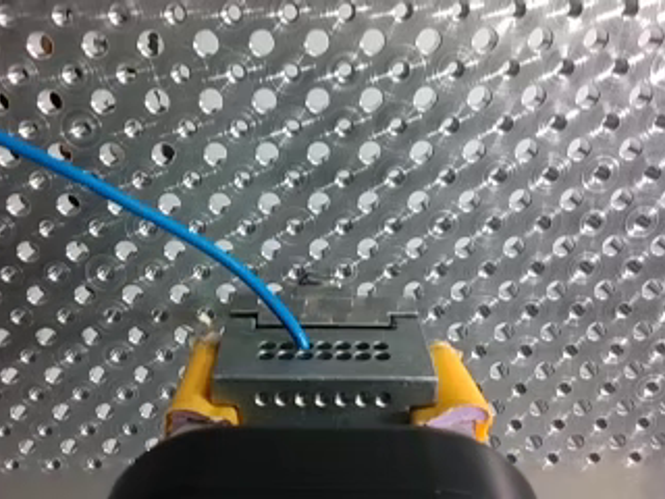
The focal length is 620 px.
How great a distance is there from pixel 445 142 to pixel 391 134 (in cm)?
2.1

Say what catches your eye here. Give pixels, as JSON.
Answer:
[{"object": "blue cable", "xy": [84, 175]}, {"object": "grey connector", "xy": [325, 360]}]

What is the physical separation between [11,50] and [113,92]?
38 millimetres

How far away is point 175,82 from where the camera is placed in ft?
0.76

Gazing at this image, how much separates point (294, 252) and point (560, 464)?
16.9 centimetres

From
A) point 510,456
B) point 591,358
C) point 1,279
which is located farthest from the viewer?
point 510,456

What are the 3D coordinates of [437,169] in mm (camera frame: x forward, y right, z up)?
(247, 41, 31)

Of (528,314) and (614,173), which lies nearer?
(614,173)

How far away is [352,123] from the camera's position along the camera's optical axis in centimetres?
24.0

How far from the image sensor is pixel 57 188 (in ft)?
0.81

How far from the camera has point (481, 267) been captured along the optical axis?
265mm

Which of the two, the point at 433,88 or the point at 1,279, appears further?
the point at 1,279

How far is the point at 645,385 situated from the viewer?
0.29 meters

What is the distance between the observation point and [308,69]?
23.2cm

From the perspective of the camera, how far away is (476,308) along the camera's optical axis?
271mm

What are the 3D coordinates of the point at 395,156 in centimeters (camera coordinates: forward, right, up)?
(24.5, 2.5, 3.6)

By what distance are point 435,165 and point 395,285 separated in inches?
2.11

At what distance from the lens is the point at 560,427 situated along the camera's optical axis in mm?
297
